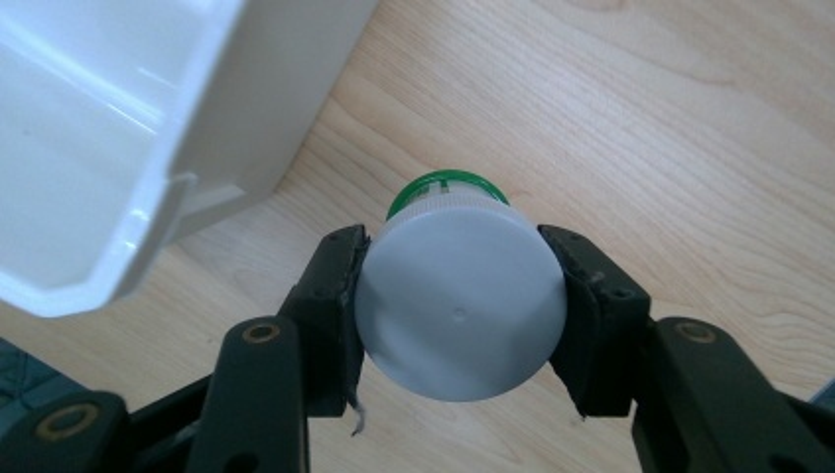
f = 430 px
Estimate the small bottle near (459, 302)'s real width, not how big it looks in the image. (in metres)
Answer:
0.041 m
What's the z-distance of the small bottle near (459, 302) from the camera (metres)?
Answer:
0.082 m
